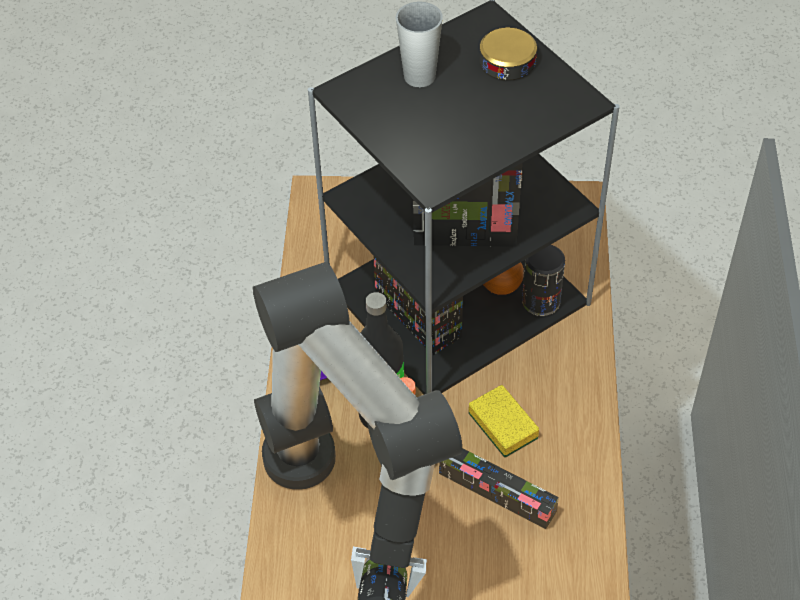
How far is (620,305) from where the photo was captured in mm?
3435

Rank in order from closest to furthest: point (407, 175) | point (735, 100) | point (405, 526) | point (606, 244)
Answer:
point (405, 526), point (407, 175), point (606, 244), point (735, 100)

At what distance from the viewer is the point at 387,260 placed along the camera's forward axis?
219.1cm

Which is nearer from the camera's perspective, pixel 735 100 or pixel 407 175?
pixel 407 175

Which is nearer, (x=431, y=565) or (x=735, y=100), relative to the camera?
(x=431, y=565)

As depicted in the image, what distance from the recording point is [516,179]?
208.1 centimetres

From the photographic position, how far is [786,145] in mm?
3754

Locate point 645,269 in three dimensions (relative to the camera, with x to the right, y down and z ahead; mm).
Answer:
(612, -76, 3503)

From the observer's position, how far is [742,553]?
2622 mm

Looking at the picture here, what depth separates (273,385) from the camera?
1.992m

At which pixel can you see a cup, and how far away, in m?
[419, 41], 2.011 m

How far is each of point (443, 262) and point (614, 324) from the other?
1.300 meters

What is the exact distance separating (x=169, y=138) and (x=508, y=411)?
6.058 ft

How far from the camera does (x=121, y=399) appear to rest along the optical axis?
329.3cm

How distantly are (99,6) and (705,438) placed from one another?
7.337 ft

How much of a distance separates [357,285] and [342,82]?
0.466m

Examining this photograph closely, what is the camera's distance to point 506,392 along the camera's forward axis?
7.517 ft

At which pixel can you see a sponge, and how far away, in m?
(503, 421), 2.257 m

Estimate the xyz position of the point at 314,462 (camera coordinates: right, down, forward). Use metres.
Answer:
(-0.134, 0.256, 2.211)
